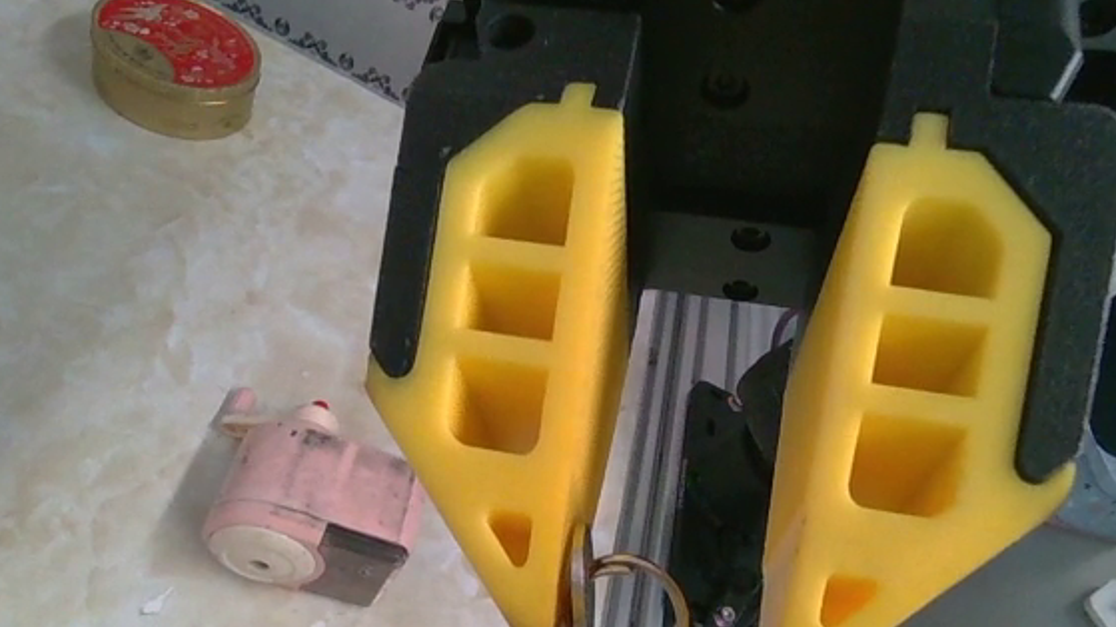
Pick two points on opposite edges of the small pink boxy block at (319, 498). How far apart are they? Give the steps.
True size ~ 8.8 cm
Edge pixels: (226, 477), (417, 521)
Size in pixels = sqrt((417 - 226)**2 + (521 - 477)**2) = 196 px
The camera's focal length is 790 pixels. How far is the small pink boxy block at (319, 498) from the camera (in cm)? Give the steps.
Distance from the camera = focal length * true size / size in pixels = 790 * 8.8 / 196 = 35.5 cm
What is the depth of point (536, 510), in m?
0.089
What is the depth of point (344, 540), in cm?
34.4
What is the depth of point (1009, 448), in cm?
8.2
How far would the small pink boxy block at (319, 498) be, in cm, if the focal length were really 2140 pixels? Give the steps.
Distance from the camera = focal length * true size / size in pixels = 2140 * 8.8 / 196 = 96.1 cm
